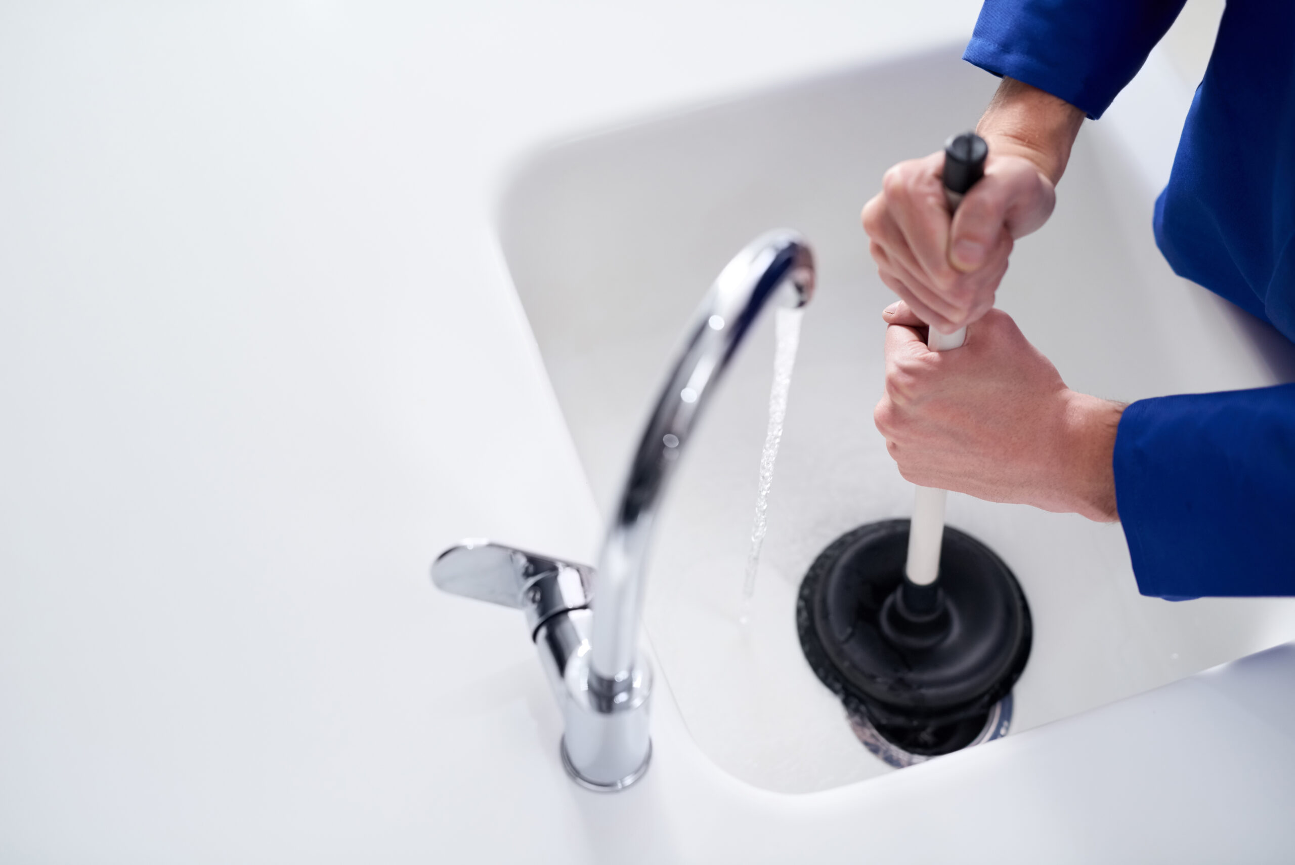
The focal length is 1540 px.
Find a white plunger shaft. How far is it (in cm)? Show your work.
Pixel: (930, 499)
Edge pixels: (919, 584), (951, 333)
Apparent span = √((951 − 919)² + (584 − 333)²) = 253 px
Actual span ≈ 15.0 cm
Distance from the camera = focal length × actual span ÷ apparent span = 1540 × 15.0 ÷ 253 = 91.3 cm
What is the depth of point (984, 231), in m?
0.696
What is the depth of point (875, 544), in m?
1.060
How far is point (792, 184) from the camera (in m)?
1.098
